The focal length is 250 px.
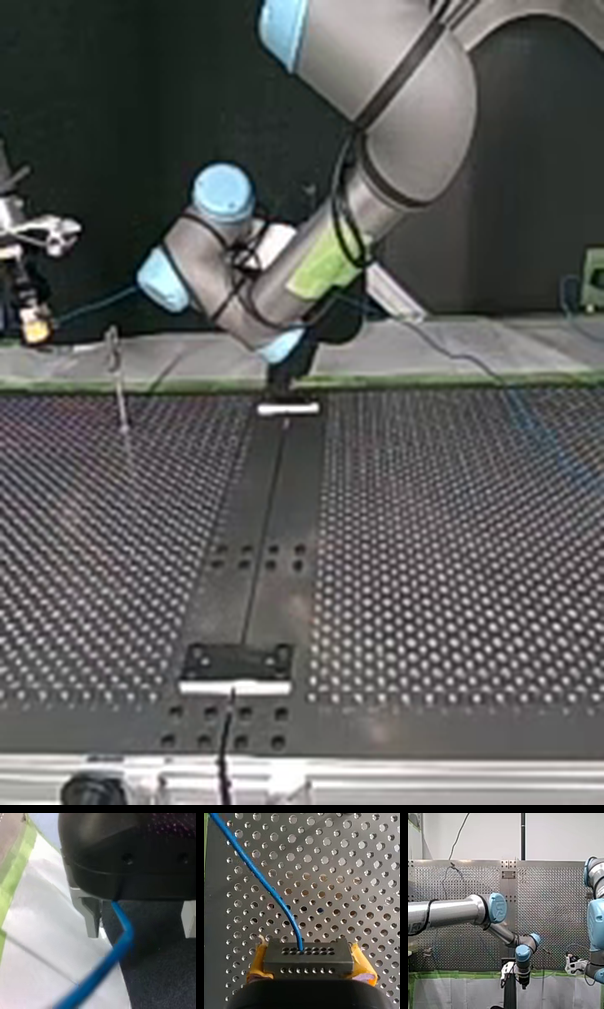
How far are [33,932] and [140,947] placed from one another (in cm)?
33.2

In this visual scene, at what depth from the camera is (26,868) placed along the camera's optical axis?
0.524m

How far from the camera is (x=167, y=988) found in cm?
55.8

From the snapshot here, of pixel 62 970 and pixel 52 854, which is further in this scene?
pixel 52 854

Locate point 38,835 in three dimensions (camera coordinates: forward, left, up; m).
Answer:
(0.701, 0.159, 0.204)

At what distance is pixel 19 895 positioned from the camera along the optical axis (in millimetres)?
445

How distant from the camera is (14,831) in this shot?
0.579 metres

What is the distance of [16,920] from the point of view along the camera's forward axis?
39.9 centimetres

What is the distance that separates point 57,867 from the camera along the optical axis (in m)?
0.673

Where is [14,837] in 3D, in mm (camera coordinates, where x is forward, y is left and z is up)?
(562, 178, 158)

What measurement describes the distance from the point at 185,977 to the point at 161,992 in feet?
0.221

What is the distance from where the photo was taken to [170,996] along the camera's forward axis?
0.541 metres

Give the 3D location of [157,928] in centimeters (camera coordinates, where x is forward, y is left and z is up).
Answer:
(65.2, -15.8, -4.7)

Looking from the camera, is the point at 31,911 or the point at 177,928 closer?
the point at 31,911

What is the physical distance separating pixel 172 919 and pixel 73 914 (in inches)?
10.13

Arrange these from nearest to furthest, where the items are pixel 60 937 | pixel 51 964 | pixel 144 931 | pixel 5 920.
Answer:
pixel 5 920 < pixel 51 964 < pixel 60 937 < pixel 144 931

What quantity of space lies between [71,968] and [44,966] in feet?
0.235

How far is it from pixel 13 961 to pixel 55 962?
3.47 inches

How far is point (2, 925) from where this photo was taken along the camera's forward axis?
1.193ft

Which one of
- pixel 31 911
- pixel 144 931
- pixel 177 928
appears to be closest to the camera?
pixel 31 911

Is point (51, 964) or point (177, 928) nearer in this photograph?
point (51, 964)

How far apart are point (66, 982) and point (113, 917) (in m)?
0.360

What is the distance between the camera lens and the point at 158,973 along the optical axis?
0.593 metres
